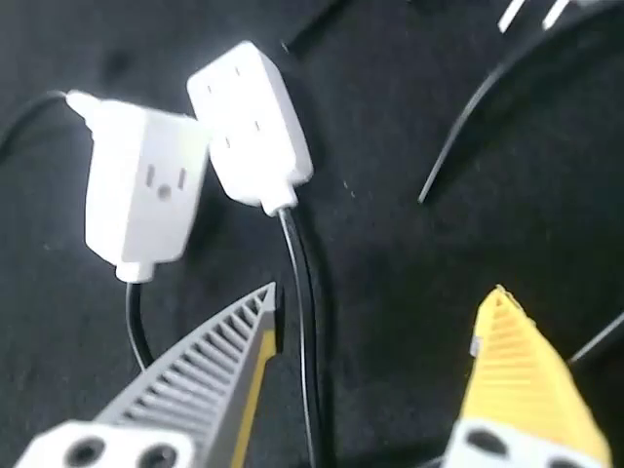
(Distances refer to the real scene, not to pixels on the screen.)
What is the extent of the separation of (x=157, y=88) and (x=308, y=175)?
8.6 centimetres

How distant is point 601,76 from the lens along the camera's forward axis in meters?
0.128

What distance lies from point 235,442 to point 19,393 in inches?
6.15

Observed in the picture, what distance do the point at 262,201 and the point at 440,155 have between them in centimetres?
5.9

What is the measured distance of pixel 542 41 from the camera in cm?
13.5

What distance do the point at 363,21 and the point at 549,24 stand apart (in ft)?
0.194

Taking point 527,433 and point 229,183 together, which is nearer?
point 527,433

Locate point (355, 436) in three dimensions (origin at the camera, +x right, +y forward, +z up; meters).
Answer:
(0.017, 0.139, -0.065)

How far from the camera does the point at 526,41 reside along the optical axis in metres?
0.137

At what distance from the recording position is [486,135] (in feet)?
0.451

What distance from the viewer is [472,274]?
0.133 metres

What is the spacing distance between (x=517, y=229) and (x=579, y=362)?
3.9 centimetres

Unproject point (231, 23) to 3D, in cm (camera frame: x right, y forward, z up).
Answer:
(-2.8, 17.9, 8.2)

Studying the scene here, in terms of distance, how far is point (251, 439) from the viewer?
5.97 inches

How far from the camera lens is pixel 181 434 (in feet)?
0.247

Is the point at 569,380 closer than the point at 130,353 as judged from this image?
Yes

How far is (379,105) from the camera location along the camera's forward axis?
15.1 cm

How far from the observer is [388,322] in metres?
0.140

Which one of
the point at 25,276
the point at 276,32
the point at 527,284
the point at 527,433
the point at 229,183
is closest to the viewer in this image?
the point at 527,433

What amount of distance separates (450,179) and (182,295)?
0.346ft

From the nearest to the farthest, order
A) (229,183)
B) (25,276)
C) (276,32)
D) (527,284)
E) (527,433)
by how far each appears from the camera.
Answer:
(527,433)
(527,284)
(229,183)
(276,32)
(25,276)

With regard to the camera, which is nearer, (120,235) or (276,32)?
(120,235)

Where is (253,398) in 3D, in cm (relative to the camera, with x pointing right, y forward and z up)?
(-1.1, 10.0, -3.8)
